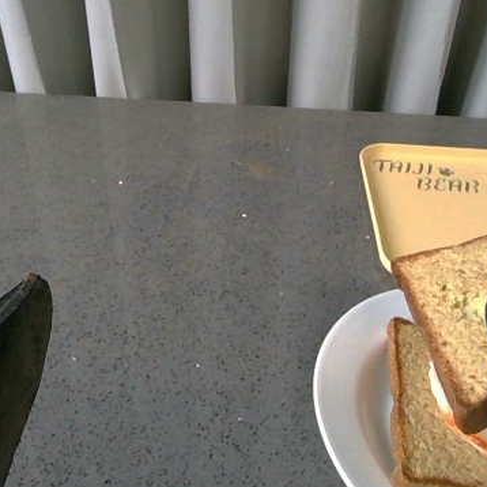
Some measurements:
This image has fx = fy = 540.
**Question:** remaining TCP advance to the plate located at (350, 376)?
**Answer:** 15.4 cm

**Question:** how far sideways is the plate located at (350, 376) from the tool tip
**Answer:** 7.5 cm right

